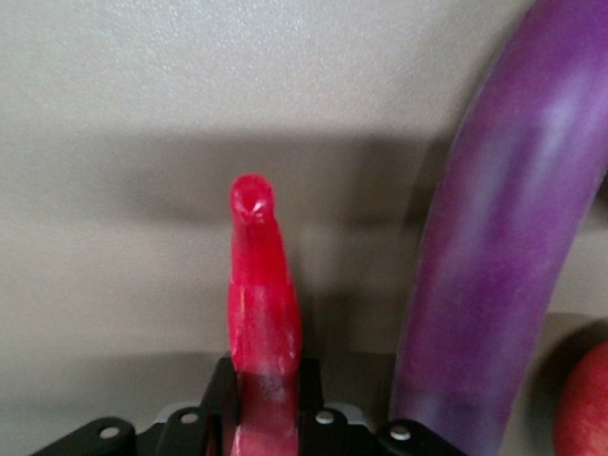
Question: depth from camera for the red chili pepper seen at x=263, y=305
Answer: 0.131 m

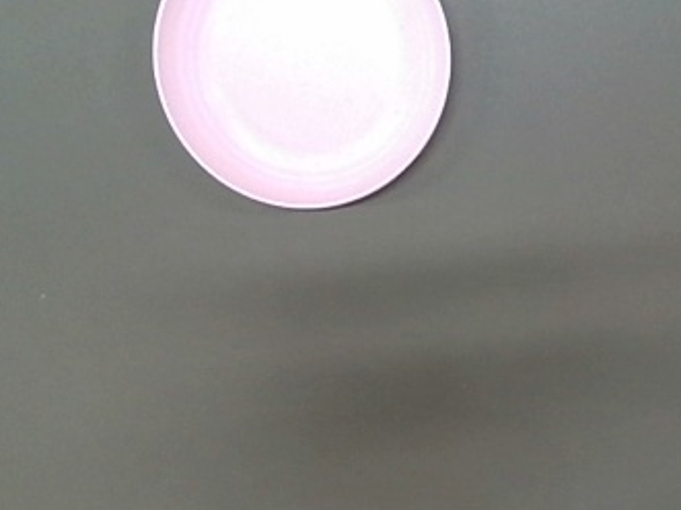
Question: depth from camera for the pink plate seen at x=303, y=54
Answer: 0.547 m

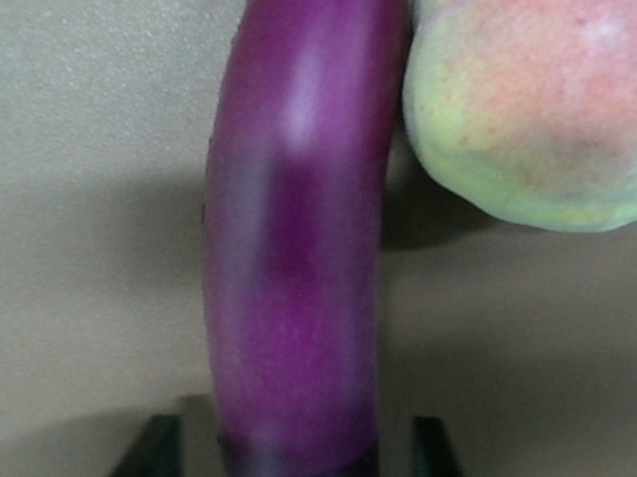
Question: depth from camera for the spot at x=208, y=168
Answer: 0.136 m

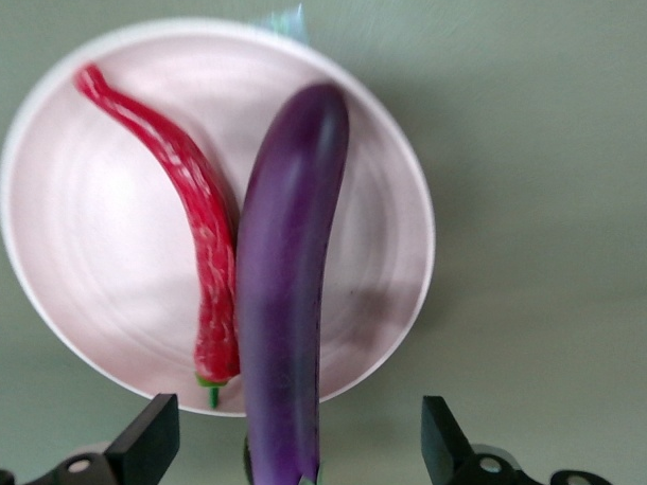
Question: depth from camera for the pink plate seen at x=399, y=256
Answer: 0.202 m

